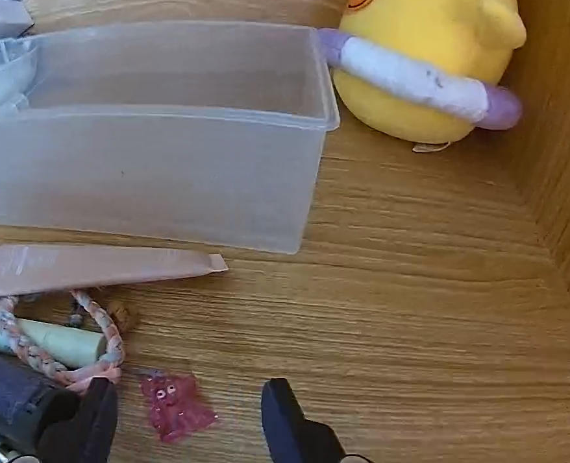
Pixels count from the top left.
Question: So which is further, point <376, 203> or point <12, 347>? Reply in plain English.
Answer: Point <376, 203> lies farther out.

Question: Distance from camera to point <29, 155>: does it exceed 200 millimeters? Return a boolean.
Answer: False

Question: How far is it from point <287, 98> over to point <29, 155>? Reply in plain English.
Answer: Roughly 194 millimeters.

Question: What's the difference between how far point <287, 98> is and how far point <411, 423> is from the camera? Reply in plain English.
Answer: I'd say 158 millimeters.

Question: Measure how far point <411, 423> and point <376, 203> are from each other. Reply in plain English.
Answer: 130 millimeters or so.

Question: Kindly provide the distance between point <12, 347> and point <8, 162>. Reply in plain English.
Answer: Estimated: 92 millimeters.

